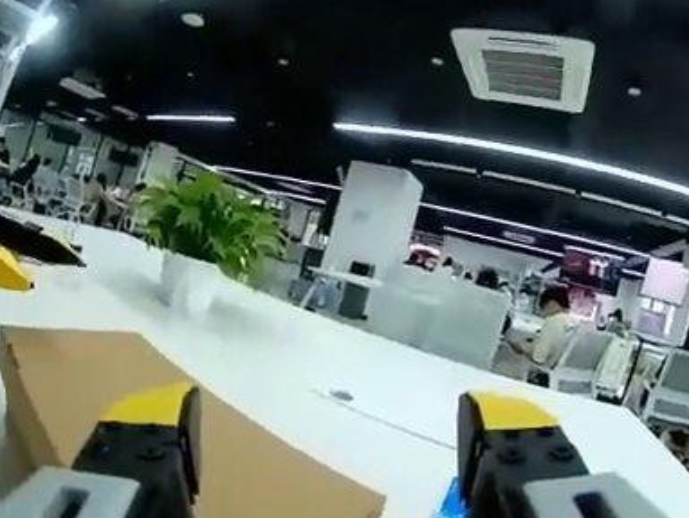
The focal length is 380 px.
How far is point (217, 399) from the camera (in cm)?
27.0
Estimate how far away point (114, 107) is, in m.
4.93
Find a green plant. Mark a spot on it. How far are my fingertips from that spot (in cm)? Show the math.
Where the fingertips would meet: pixel (349, 380), depth ≈ 12.8 cm
Green plant: pixel (197, 217), depth ≈ 79.1 cm
Forward = object depth - fingertip depth = 79.1 - 12.8 = 66.3 cm
Right of the fingertips ≈ -27.0 cm
Down from the fingertips ≈ -7.3 cm
Distance = √(forward² + right² + down²) = √(66.3² + (-27.0)² + (-7.3)²) = 72.0 cm
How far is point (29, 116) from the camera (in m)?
4.49
